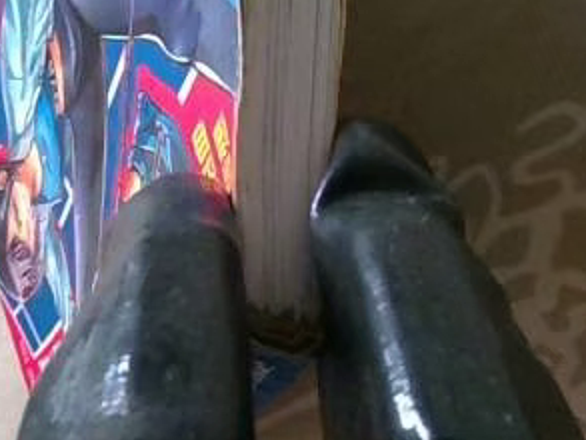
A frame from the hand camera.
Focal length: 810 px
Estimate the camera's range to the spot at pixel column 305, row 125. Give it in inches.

Approximately 3.2 inches

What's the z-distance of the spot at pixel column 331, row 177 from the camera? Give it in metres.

Approximately 0.080 metres

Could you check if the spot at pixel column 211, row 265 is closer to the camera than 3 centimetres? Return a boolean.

False

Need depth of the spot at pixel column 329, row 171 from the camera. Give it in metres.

Approximately 0.080 metres

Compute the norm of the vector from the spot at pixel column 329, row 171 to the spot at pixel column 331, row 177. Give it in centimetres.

Approximately 0.1 centimetres

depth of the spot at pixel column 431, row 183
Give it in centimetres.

Approximately 8.1 centimetres

